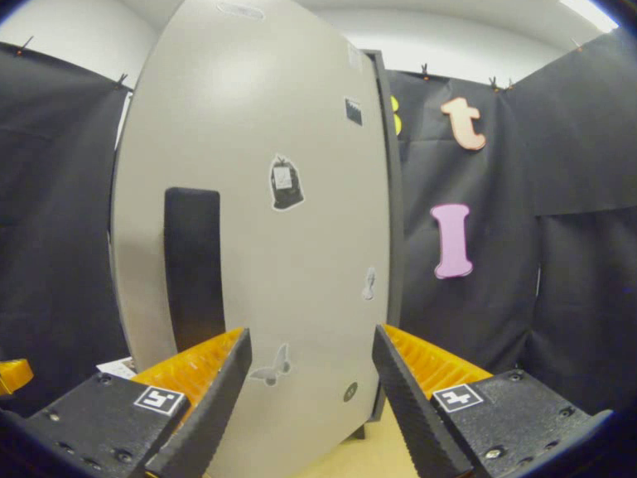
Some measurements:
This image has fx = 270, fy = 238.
The camera sees pixel (129, 265) at a depth of 13.2 centimeters.
In this photo, of pixel (427, 256) and pixel (84, 163), the more distant one is pixel (427, 256).
The distance between the lens and pixel (448, 201) is 88.3 centimeters.
The distance from the camera to pixel (441, 329) comes out to 84.7 centimeters.
From the viewpoint of this photo, pixel (426, 118) is 90.4 centimeters away.
The photo places pixel (442, 316) at a depth of 85.1 centimeters.
